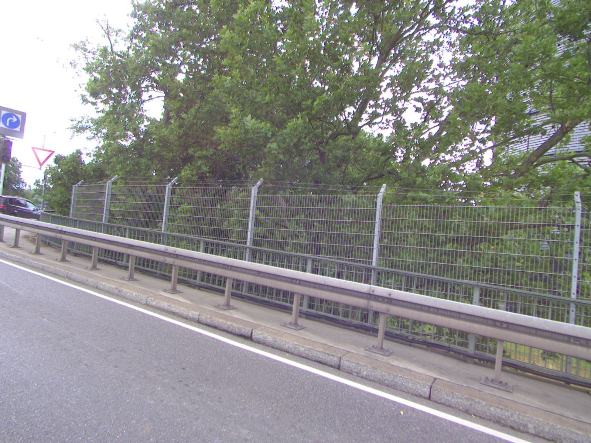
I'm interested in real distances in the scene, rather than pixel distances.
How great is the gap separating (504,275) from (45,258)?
10030mm

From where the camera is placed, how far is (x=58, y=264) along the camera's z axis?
828cm

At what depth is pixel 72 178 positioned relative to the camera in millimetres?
15439

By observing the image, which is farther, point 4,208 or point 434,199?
point 4,208

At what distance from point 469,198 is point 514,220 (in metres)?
1.05

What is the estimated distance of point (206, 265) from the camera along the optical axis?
6.30 meters

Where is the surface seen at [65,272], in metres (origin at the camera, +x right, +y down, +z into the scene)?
(-4.80, 1.03, 7.55)

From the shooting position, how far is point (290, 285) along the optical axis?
5.31 meters

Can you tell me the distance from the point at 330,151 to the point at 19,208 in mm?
22256

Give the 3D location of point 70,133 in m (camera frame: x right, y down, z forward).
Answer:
(-12.25, -4.63, 19.93)

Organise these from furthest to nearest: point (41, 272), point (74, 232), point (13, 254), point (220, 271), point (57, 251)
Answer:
1. point (57, 251)
2. point (13, 254)
3. point (74, 232)
4. point (41, 272)
5. point (220, 271)

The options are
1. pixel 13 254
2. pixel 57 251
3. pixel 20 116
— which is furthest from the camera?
pixel 20 116

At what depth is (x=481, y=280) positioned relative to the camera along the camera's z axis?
5485 mm

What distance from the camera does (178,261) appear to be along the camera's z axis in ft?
21.5

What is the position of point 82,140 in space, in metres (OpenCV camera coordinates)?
(-12.34, -4.53, 21.17)

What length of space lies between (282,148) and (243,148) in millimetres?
1927

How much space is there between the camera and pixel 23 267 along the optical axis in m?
8.17

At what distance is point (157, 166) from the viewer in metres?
12.0

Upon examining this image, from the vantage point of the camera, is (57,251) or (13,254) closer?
(13,254)

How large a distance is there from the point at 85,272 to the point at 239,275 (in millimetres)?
3971

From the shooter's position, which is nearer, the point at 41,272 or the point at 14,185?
the point at 41,272

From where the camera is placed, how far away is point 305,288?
5182mm

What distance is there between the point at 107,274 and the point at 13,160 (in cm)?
4646
